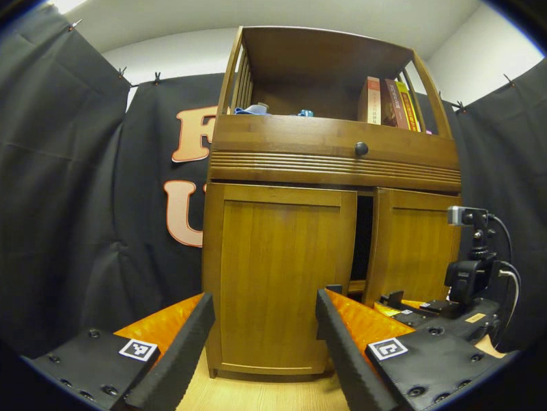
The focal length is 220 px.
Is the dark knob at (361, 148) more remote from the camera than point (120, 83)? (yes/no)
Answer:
no
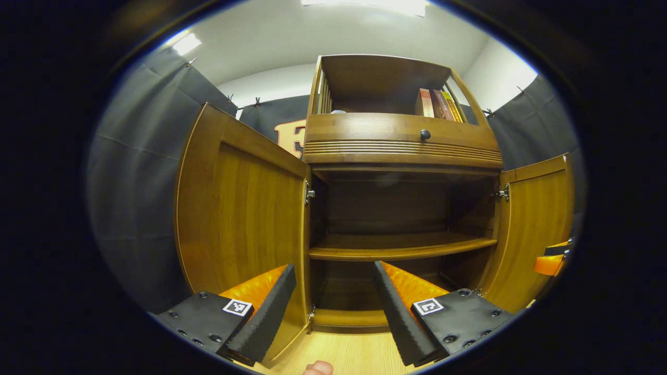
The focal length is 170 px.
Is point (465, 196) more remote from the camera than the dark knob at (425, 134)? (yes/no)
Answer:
yes
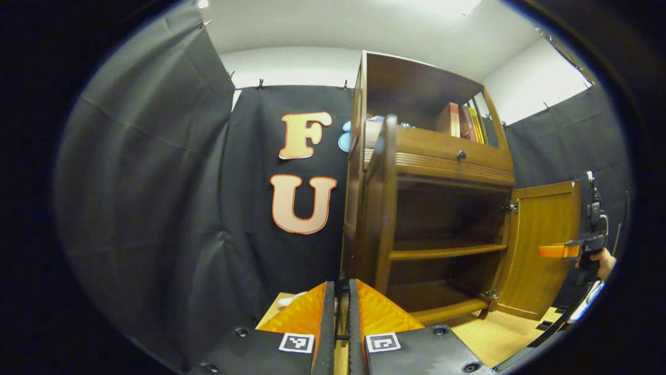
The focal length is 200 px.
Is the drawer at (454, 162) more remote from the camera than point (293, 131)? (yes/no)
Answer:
no
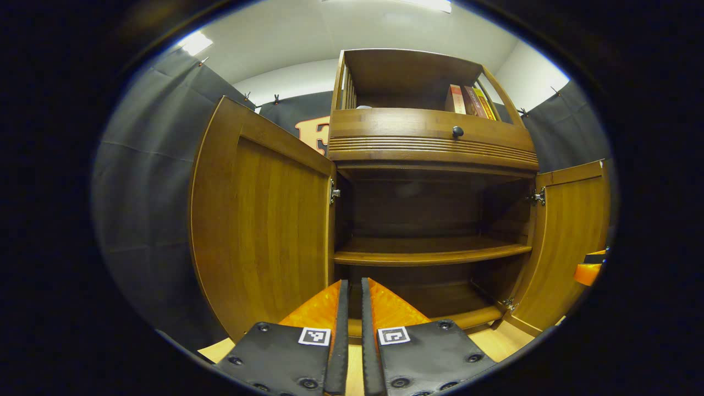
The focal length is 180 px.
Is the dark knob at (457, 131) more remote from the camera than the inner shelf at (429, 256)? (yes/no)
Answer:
no
